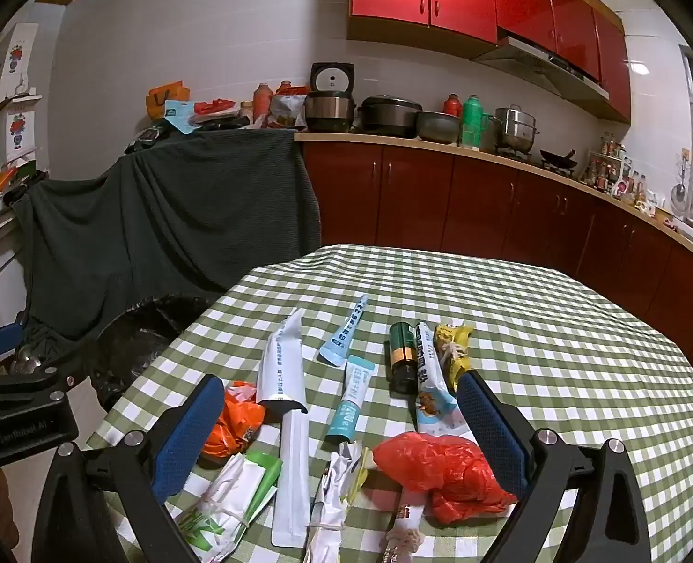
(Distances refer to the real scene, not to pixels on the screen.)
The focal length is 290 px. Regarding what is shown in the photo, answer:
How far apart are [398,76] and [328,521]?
1.987 m

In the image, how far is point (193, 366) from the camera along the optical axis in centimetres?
21.8

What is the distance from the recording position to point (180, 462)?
61 mm

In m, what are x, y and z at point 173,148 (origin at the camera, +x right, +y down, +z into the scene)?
(-0.850, -0.673, 1.126)

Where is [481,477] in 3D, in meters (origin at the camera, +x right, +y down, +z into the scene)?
(0.072, 0.101, 0.112)

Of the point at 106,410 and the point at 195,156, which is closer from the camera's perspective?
the point at 106,410

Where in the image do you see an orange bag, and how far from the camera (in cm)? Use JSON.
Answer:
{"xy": [232, 423], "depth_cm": 15.0}

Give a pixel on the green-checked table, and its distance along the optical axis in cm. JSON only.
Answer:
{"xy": [545, 310], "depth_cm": 35.8}

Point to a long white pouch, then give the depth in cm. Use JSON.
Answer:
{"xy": [284, 381], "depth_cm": 18.6}

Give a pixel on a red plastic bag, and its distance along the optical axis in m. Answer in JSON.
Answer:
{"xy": [443, 470], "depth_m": 0.119}

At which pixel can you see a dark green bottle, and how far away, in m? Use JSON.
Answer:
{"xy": [401, 357], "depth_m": 0.222}

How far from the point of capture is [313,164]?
3.973 feet

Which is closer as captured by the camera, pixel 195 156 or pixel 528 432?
pixel 528 432

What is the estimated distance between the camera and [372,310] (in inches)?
12.15

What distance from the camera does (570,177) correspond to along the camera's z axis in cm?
141.1

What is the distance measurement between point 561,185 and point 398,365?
1.688m

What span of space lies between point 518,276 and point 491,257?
1093 millimetres

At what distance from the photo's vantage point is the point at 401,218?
134.0cm

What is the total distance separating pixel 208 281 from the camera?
4.397ft

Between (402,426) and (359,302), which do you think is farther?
(359,302)

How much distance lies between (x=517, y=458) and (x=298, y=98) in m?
1.482

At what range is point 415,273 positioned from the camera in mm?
439
